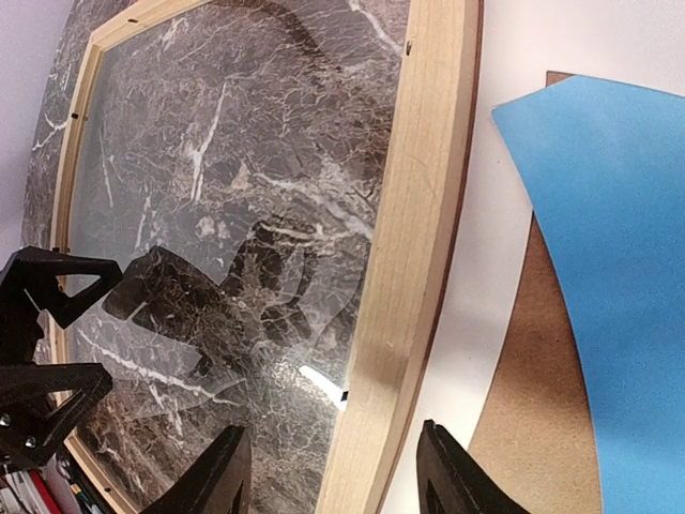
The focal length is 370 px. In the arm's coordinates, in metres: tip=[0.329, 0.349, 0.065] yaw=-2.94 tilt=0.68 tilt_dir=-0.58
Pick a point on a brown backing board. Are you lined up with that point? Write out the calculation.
Brown backing board: pixel (533, 439)
Spot straight below the gripper: (373, 411)
Error right in the image ≈ 0.055 m
Error up in the image ≈ -0.014 m
Image right, in the arm's axes = (cos(yaw), sin(yaw)) = (cos(-2.94), sin(-2.94)) = (-0.980, -0.200)
Image up, in the arm's axes = (-sin(yaw), cos(yaw)) = (0.200, -0.980)
Move = error right × image right + error up × image up = 0.055 × (-0.980, -0.200) + (-0.014) × (0.200, -0.980) = (-0.057, 0.003) m
Goal = tip + move = (0.329, 0.349) + (-0.057, 0.003) = (0.272, 0.352) m
Length of the move = √((-0.057)² + 0.003²) = 0.057 m
Lined up (within 0.02 m)? 0.057 ≥ 0.02, so no
